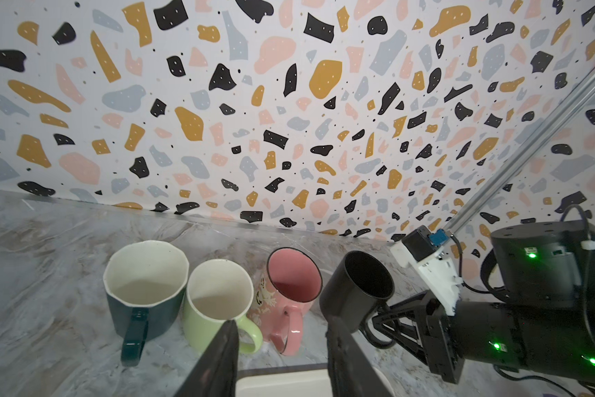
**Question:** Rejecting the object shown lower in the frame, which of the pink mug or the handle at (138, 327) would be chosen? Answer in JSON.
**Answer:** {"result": "the pink mug"}

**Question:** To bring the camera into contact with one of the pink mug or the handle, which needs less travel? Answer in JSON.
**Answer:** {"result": "the handle"}

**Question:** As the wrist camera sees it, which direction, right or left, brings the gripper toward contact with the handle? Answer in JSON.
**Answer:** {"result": "left"}

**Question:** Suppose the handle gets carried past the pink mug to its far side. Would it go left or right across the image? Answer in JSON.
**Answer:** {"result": "right"}

